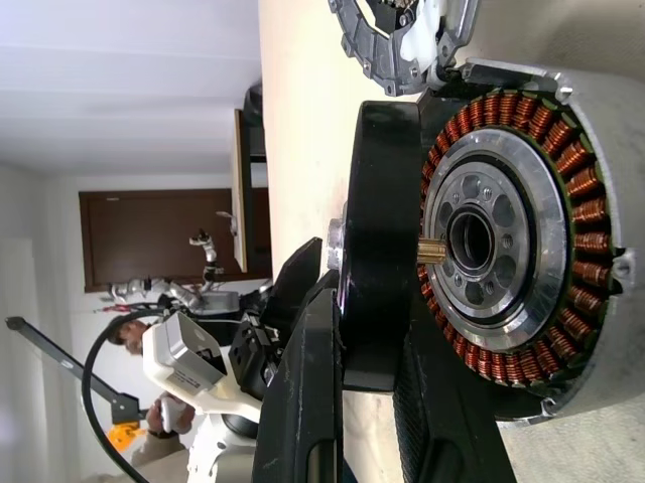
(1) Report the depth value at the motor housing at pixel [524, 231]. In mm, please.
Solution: 98 mm
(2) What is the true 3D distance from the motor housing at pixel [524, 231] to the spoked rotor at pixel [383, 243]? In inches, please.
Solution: 1.8 in
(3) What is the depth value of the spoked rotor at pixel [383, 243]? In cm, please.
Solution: 7.5 cm
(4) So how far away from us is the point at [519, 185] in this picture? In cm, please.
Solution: 9.9 cm
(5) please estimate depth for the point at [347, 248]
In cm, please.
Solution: 7.5 cm
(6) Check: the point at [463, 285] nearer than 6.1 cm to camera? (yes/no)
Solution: no
